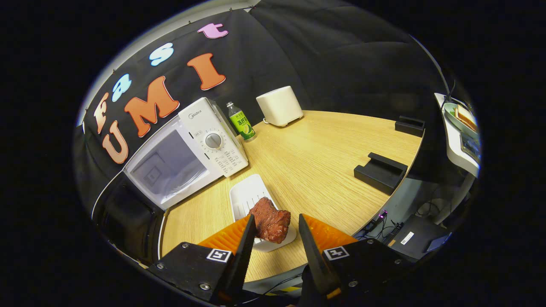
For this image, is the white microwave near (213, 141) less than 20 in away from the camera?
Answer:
yep
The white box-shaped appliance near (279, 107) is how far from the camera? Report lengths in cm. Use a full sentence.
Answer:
The camera sees the white box-shaped appliance near (279, 107) at a depth of 47 cm.
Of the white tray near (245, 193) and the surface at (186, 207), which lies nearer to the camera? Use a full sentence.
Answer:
Weighing the white tray near (245, 193) against the surface at (186, 207) for camera distance, the nearer is the white tray near (245, 193).
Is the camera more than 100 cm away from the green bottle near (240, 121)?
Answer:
nope
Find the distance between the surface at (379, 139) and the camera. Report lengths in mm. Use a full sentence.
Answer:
In this image, the depth of the surface at (379, 139) is roughly 233 mm.
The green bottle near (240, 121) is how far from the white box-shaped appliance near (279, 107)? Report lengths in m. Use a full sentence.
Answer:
Measured in 3D, the distance from the white box-shaped appliance near (279, 107) to the green bottle near (240, 121) is 0.17 m.
